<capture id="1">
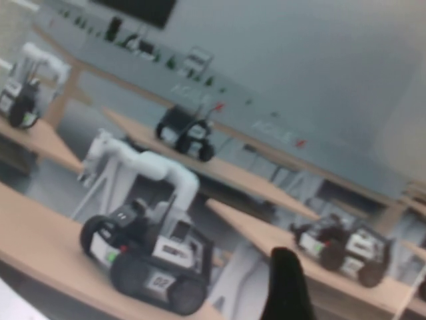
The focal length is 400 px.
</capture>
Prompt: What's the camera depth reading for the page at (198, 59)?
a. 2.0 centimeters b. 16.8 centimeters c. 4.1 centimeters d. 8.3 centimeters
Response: b

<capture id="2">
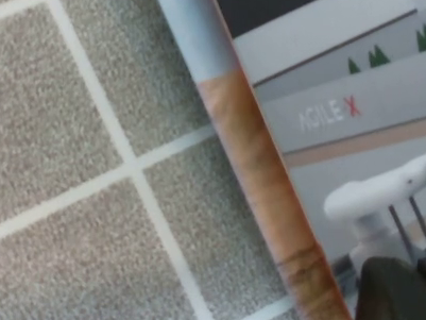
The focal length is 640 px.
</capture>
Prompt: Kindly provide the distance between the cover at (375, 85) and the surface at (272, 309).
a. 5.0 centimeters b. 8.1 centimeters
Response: a

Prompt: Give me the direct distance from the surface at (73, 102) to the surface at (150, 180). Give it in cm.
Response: 2.2 centimeters

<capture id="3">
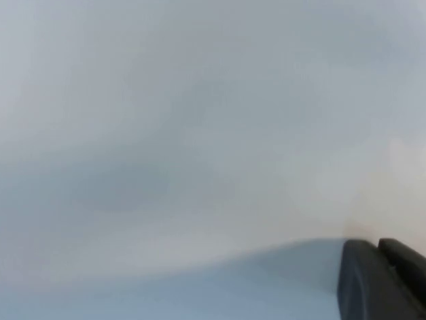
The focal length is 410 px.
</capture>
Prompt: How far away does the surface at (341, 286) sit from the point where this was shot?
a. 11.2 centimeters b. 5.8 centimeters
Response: a

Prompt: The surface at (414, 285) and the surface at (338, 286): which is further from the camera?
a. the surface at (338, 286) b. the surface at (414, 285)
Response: a

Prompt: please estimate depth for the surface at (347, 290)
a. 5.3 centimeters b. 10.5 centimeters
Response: b

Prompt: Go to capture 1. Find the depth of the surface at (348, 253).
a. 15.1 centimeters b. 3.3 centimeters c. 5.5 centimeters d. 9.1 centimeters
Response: a

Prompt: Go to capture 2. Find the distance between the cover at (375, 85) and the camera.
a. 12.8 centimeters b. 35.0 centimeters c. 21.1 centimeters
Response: a

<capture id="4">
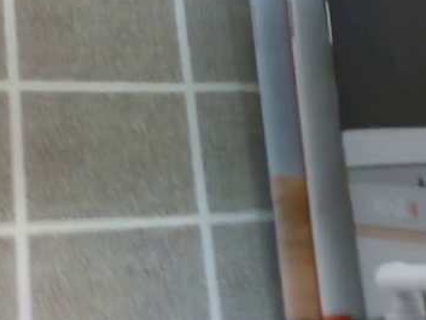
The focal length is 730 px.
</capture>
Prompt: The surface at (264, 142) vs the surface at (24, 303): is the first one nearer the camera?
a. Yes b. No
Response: b

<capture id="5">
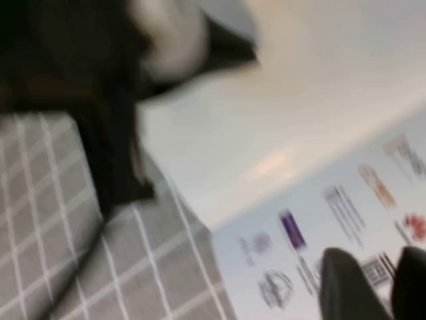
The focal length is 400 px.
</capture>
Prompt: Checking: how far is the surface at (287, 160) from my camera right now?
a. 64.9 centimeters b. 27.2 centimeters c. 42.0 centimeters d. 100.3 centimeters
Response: b

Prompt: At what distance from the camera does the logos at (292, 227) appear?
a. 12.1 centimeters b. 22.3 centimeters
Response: b

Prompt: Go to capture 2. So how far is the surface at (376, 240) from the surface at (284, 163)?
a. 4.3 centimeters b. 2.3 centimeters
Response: b

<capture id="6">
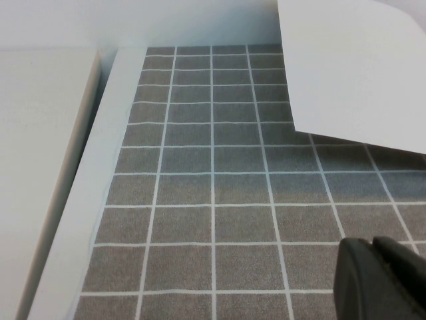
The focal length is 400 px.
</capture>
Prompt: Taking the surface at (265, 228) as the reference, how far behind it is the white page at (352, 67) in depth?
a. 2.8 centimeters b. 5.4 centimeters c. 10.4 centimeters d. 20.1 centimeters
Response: c

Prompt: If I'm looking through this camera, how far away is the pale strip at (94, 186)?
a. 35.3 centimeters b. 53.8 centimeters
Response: a

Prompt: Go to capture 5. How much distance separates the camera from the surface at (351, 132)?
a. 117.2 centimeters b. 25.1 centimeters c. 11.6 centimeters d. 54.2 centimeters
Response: b

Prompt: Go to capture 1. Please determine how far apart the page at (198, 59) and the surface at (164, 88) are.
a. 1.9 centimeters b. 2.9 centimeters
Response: a

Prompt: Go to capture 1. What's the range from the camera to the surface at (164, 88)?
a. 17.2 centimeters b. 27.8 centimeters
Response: a

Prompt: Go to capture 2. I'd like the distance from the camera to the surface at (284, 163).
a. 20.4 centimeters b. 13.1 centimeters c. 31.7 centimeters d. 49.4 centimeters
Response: b

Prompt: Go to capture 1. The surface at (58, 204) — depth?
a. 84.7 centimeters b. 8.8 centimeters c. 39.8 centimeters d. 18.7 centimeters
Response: d

